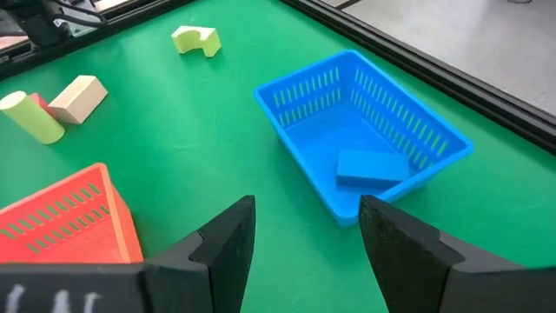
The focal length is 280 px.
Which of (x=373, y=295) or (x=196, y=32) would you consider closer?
(x=373, y=295)

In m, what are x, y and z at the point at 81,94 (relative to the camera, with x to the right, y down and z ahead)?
(-0.247, -0.079, 0.347)

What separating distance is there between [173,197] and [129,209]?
44 millimetres

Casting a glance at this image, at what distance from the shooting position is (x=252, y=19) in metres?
0.46

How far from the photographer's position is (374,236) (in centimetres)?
9.1

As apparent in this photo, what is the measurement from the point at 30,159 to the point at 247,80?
27.2 centimetres

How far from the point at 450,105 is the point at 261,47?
255 millimetres

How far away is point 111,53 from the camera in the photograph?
0.45 meters

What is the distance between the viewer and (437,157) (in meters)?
0.22

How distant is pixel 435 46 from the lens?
1.65 meters

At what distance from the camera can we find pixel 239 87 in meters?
0.36

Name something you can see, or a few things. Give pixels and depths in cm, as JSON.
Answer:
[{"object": "blue bin", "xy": [365, 130], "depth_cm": 28.5}, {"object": "red bin", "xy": [60, 221], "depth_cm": 23.7}]

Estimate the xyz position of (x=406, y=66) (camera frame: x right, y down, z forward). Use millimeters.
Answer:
(149, -107, 329)

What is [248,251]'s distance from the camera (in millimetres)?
89

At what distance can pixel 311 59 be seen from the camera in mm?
371

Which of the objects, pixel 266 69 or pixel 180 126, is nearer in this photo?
pixel 180 126

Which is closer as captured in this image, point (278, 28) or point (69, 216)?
point (69, 216)

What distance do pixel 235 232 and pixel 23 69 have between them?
1.865ft
